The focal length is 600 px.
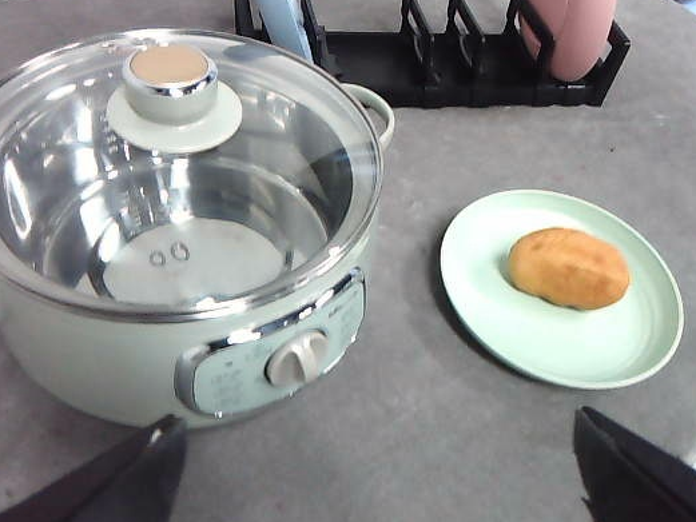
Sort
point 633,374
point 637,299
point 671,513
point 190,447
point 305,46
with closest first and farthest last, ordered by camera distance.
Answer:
point 671,513 → point 190,447 → point 633,374 → point 637,299 → point 305,46

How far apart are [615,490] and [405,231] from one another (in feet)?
1.46

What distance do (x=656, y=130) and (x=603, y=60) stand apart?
0.10 metres

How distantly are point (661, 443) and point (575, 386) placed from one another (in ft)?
0.25

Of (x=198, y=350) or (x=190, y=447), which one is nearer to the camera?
(x=198, y=350)

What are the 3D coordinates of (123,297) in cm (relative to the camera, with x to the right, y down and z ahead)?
(-14.9, 2.4, 41.6)

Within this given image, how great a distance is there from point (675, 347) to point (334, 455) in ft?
0.90

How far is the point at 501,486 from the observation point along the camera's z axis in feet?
1.30

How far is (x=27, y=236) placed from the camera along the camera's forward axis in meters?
0.39

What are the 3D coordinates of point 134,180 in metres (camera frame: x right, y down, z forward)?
(-0.155, -0.058, 0.457)

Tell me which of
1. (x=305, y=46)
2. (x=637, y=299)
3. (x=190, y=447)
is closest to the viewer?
(x=190, y=447)

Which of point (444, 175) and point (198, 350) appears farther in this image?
point (444, 175)

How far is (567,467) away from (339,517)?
16.1cm

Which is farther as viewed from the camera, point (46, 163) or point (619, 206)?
point (619, 206)

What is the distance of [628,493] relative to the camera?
100 mm

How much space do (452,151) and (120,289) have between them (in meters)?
0.35

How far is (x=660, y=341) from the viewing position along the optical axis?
468mm

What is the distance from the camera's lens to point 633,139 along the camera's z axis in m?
0.67

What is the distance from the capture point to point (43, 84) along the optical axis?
398 millimetres

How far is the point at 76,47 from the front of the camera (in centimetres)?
41.1

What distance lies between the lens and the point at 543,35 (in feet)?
2.11

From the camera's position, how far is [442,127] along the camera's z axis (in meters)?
0.65

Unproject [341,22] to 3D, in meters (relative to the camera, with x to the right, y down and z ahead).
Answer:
(-0.007, -0.293, 0.758)
